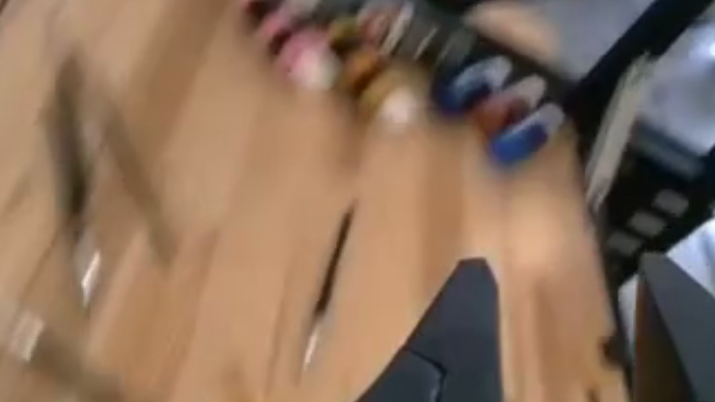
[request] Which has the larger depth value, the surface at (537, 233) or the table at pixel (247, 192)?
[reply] the surface at (537, 233)
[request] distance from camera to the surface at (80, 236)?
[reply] 15.7 in
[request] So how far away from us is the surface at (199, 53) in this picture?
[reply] 20.8 in
